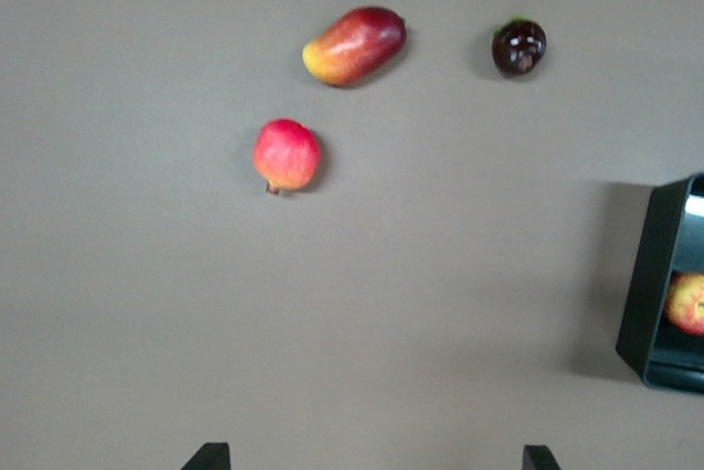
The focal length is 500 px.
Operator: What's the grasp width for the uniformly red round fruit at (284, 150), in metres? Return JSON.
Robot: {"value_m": 0.075}
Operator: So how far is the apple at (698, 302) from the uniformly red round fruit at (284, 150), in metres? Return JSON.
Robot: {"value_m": 0.503}
